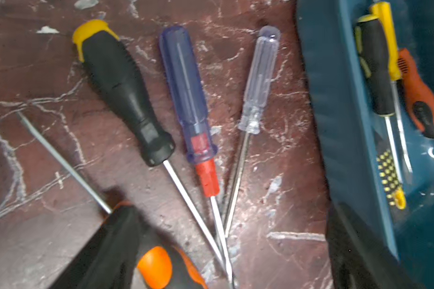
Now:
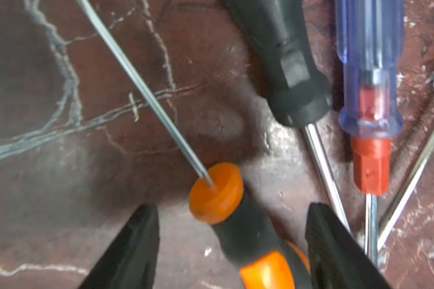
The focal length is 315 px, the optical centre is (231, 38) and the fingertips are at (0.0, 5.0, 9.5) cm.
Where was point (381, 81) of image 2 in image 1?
[200, 130]
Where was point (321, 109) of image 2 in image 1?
[167, 151]
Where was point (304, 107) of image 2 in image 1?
[157, 152]
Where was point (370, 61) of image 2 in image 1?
[191, 121]
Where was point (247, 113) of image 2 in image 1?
[132, 168]
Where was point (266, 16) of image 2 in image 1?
[130, 109]
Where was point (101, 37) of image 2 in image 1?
[37, 140]
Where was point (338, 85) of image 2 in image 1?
[183, 139]
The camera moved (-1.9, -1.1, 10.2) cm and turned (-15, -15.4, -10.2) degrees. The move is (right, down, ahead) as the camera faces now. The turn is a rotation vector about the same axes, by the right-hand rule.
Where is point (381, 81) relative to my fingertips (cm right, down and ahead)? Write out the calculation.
Match in image 1: (200, 130)
Lens distortion: small
Without the rotation = (200, 130) rotated by (15, 15.4, 10.2) degrees = (277, 46)
Shift in x = 277 - 381 = -104 px
Pixels from centre = 277 - 231 = 46 px
Depth = (focal length * move right - pixels from centre * move ahead) / shift = (315 * (-1.9) - 46 * 10.2) / (-104) = (-598.5 - 469.2) / (-104) = -1067.7 / (-104) = 10.3 cm
Right of the camera = (x - centre x) * depth / focal length = (381 - 231) * 10.3 / 315 = 4.9 cm
Down from the camera = (y - centre y) * depth / focal length = (81 - 38) * 10.3 / 315 = 1.4 cm
From the fingertips = (right, down, depth) - fingertips = (4.9, 1.4, 10.3) - (0.0, 5.0, 9.5) = (4.9, -3.6, 0.8) cm
Between the fingers? no
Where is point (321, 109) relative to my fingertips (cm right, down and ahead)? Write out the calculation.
Match in image 1: (167, 151)
Lens distortion: small
Without the rotation = (167, 151) rotated by (15, 15.4, 10.2) degrees = (243, 58)
Shift in x = 243 - 321 = -78 px
Pixels from centre = 243 - 231 = 12 px
Depth = (focal length * move right - pixels from centre * move ahead) / shift = (315 * (-1.9) - 12 * 10.2) / (-78) = (-598.5 - 122.4) / (-78) = -720.9 / (-78) = 9.2 cm
Right of the camera = (x - centre x) * depth / focal length = (321 - 231) * 9.2 / 315 = 2.6 cm
Down from the camera = (y - centre y) * depth / focal length = (109 - 38) * 9.2 / 315 = 2.1 cm
From the fingertips = (right, down, depth) - fingertips = (2.6, 2.1, 9.2) - (0.0, 5.0, 9.5) = (2.6, -2.9, -0.3) cm
Between the fingers? no
